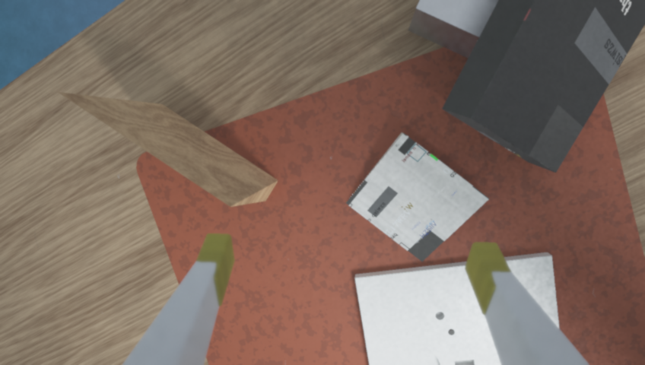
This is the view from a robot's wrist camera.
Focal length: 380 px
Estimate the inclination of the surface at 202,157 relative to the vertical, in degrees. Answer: 0°
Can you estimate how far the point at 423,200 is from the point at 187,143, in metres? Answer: 0.183m
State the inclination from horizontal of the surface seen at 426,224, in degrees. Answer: 16°
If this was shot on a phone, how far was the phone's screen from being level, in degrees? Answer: 11°
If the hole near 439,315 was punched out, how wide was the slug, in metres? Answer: 0.007m
